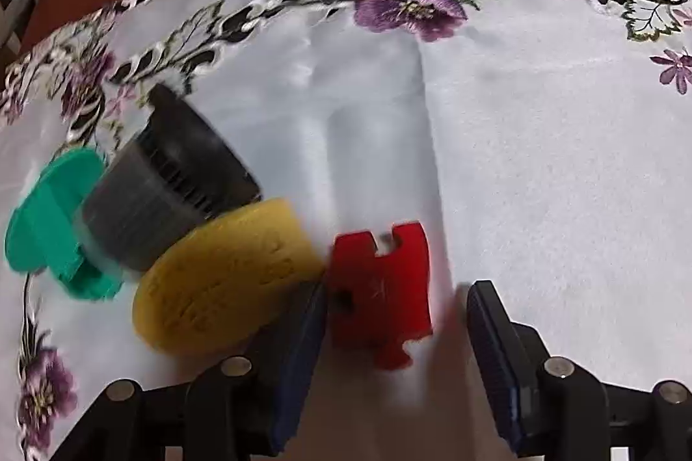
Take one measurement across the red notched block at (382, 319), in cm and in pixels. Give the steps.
True size ≈ 4.4 cm
Opposite edges: (374, 238), (388, 370)
Size in pixels = sqrt((388 - 374)^2 + (370 - 238)^2) = 133 px
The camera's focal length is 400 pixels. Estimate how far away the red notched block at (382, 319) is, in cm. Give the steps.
Distance = focal length * true size / size in pixels = 400 * 4.4 / 133 = 13.2 cm
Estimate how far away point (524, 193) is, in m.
0.144
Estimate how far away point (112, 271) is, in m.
0.120
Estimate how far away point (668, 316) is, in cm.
11.4
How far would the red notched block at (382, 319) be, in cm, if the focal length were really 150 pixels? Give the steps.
Distance = focal length * true size / size in pixels = 150 * 4.4 / 133 = 5.0 cm
